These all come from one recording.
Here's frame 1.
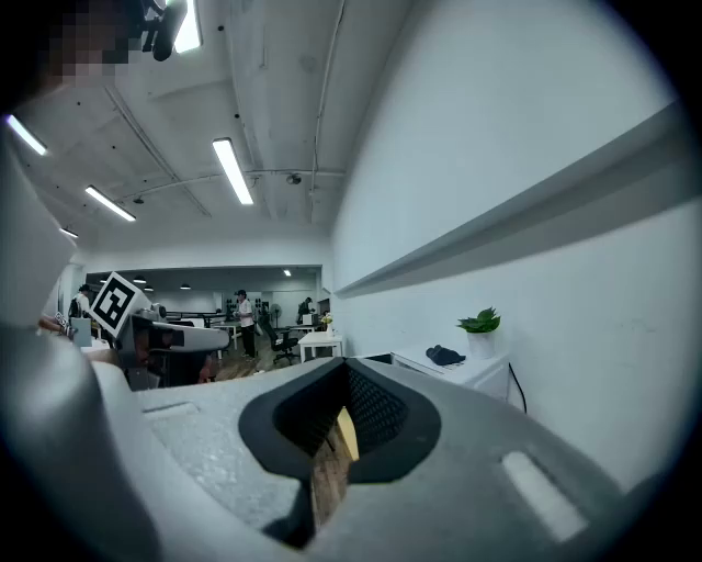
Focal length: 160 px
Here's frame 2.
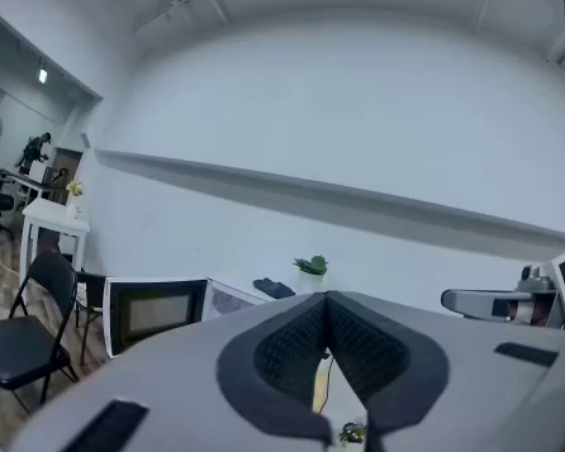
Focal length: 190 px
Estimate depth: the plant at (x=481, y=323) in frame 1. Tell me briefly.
18.5 in or so.
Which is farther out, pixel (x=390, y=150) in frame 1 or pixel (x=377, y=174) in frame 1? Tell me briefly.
Pixel (x=377, y=174) in frame 1, I'd say.
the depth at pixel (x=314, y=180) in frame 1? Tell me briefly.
Pixel (x=314, y=180) in frame 1 sits about 86.4 in away.
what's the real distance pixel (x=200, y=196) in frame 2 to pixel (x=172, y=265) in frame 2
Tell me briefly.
The distance is about 19.6 in.
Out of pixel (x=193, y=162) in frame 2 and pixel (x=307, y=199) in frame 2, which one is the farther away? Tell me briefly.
Pixel (x=193, y=162) in frame 2 is the farther one.
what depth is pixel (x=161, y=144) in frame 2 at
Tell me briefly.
That's 48.7 in.
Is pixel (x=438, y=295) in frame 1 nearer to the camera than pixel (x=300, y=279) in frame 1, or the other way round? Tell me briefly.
It's pixel (x=438, y=295) in frame 1.
